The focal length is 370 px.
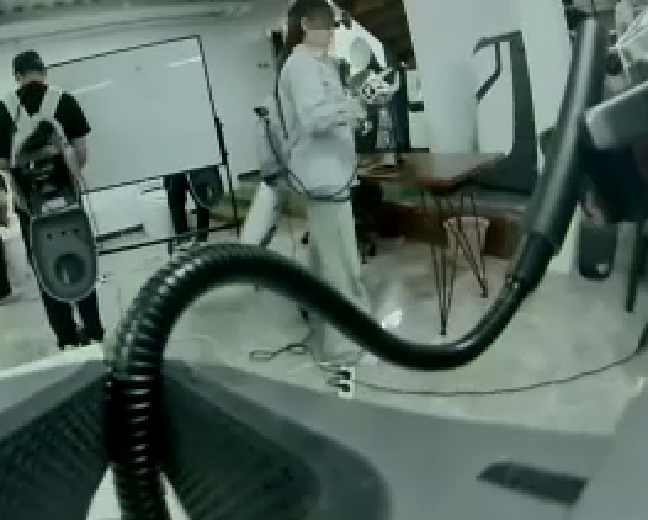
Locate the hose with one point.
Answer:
(136, 400)

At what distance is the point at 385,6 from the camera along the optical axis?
12.086 ft

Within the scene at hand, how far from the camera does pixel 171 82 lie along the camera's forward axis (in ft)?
6.577

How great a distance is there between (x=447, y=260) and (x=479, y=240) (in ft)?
0.850

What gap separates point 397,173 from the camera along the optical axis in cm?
183.4

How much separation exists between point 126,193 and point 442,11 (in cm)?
333.9

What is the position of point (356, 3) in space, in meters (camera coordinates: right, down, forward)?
(0.574, -2.688, 3.722)

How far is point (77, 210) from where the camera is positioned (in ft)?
4.493

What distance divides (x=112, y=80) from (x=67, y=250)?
117.8cm

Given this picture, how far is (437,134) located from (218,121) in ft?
5.260

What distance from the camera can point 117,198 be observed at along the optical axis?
346.9cm

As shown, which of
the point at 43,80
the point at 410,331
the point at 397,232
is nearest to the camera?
the point at 43,80

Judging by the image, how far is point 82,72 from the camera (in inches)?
67.12

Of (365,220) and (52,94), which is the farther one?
(365,220)

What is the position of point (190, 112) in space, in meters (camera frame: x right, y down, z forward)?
(-0.777, -0.927, 2.124)

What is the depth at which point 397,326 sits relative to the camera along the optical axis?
198.9cm

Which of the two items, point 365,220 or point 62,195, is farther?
point 365,220

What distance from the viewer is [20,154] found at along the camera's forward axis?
112.5 centimetres
